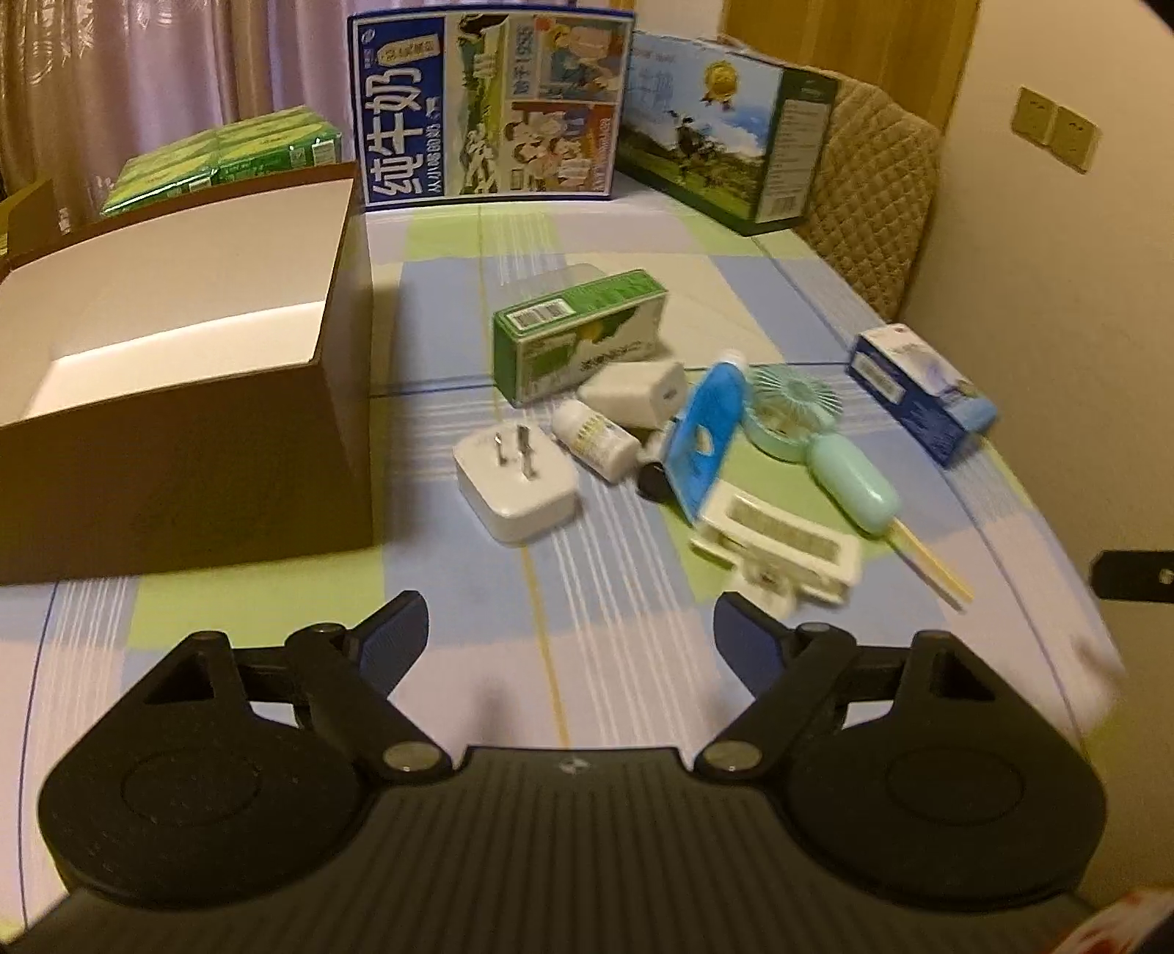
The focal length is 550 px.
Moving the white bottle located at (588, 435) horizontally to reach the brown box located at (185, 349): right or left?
Left.
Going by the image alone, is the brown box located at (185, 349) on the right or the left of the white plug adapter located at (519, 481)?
Left.
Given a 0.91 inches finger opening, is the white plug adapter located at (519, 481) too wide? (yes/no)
Yes.
